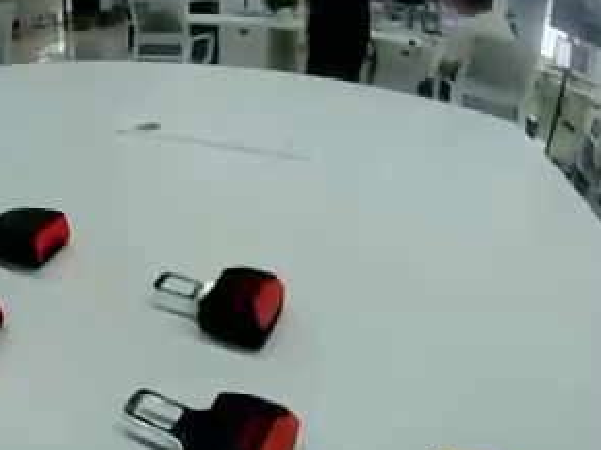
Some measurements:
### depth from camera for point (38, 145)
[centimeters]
57 cm

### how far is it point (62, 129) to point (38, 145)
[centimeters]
8 cm

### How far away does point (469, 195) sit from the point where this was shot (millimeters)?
580 mm

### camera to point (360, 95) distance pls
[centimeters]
107 cm

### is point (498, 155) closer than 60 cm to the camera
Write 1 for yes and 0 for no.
0

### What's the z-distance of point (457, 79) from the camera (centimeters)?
223 cm

